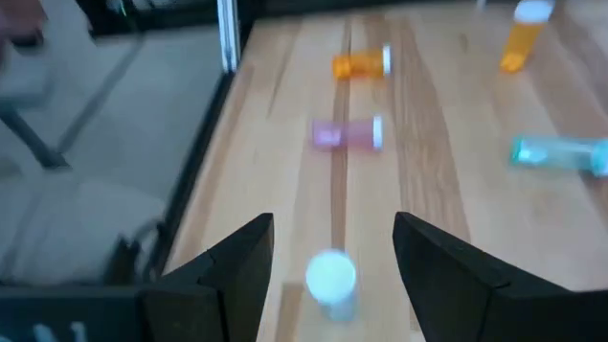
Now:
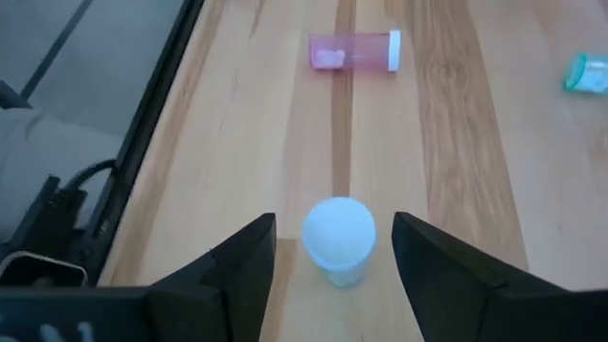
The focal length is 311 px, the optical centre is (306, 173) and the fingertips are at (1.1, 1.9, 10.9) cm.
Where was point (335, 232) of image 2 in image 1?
[329, 276]
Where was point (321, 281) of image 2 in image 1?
[321, 317]
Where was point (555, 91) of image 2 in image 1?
[504, 163]
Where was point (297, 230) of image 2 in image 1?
[302, 275]
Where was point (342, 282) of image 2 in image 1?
[338, 316]
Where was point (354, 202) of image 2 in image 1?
[344, 258]
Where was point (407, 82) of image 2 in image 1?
[390, 157]
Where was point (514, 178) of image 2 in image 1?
[473, 233]
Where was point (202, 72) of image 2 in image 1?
[229, 147]
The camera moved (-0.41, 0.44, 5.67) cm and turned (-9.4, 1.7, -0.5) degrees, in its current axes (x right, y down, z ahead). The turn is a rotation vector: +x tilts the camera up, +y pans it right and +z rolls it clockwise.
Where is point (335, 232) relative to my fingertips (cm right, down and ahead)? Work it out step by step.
In image 1: (329, 276)
Lens distortion: small
Without the rotation = (329, 276) rotated by (9.4, -1.7, 0.5) degrees = (318, 222)
Disparity in x = 318 − 335 = -17 px
Pixels from centre = 318 − 306 = 12 px
Depth = (focal length × move right − pixels from centre × move ahead) ÷ disparity = (311 × (-0.41) − 12 × 5.67) ÷ (-17) = (-127.51 − 68.04) ÷ (-17) = -195.55 ÷ (-17) = 11.5 cm
Right of the camera = (x − centre x) × depth ÷ focal length = (335 − 306) × 11.5 ÷ 311 = 1.1 cm
Down from the camera = (y − centre y) × depth ÷ focal length = (232 − 173) × 11.5 ÷ 311 = 2.2 cm
From the fingertips = (right, down, depth) − fingertips = (1.1, 2.2, 11.5) − (1.1, 1.9, 10.9) = (0.0, 0.3, 0.6) cm
Between the fingers? yes
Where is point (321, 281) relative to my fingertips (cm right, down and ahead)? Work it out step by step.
In image 1: (321, 317)
Lens distortion: small
Without the rotation = (321, 317) rotated by (9.4, -1.7, 0.5) degrees = (310, 259)
Disparity in y = 259 − 281 = -22 px
Pixels from centre = 259 − 173 = 86 px
Depth = (focal length × move down − pixels from centre × move ahead) ÷ disparity = (311 × 0.44 − 86 × 5.67) ÷ (-22) = (136.84 − 487.62) ÷ (-22) = -350.78 ÷ (-22) = 15.9 cm
Right of the camera = (x − centre x) × depth ÷ focal length = (321 − 306) × 15.9 ÷ 311 = 0.8 cm
Down from the camera = (y − centre y) × depth ÷ focal length = (281 − 173) × 15.9 ÷ 311 = 5.5 cm
From the fingertips = (right, down, depth) − fingertips = (0.8, 5.5, 15.9) − (1.1, 1.9, 10.9) = (-0.3, 3.6, 5.0) cm
Between the fingers? no
